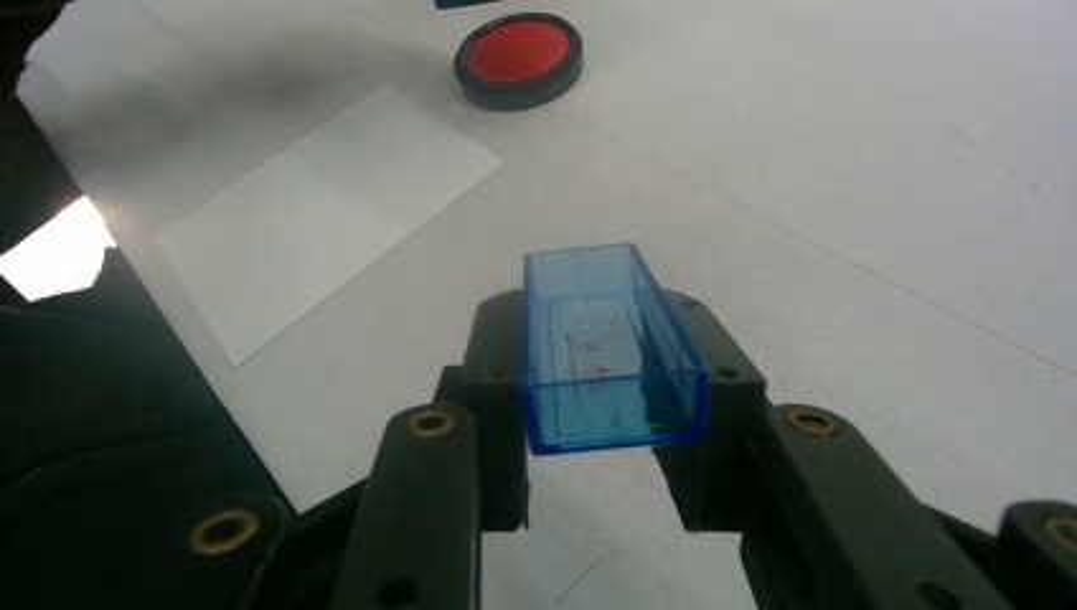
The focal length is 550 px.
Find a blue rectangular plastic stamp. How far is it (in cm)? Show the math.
Pixel: (593, 390)
Edges: (523, 354), (688, 340)
Size in pixels = sqrt((688 - 523)**2 + (354 - 340)**2) = 166 px
Actual size ~ 2.5 cm
Distance = focal length * actual size / size in pixels = 550 * 2.5 / 166 = 8.3 cm
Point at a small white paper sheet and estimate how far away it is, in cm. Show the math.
Pixel: (285, 235)
Edges: (196, 301), (438, 120)
Size in pixels = sqrt((438 - 196)**2 + (301 - 120)**2) = 302 px
Actual size ~ 14.5 cm
Distance = focal length * actual size / size in pixels = 550 * 14.5 / 302 = 26.4 cm
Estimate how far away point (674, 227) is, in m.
0.225
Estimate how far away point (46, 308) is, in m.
0.269
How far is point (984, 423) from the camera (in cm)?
16.5
